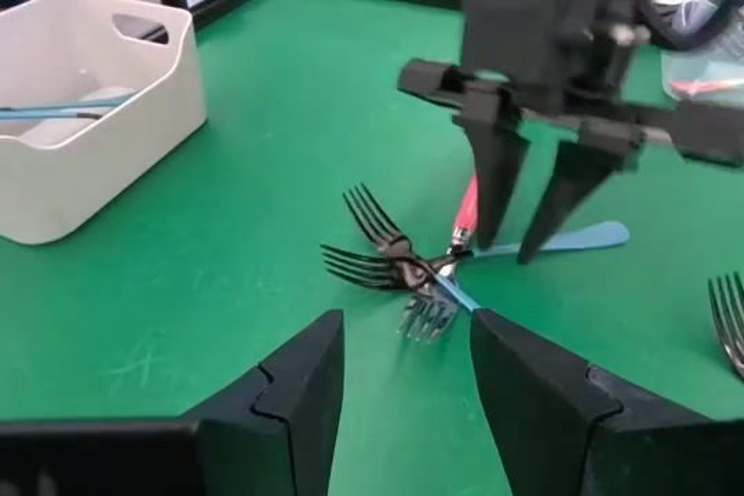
[INFO] gripper nearer the white bin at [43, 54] vs the pink handle: pink handle
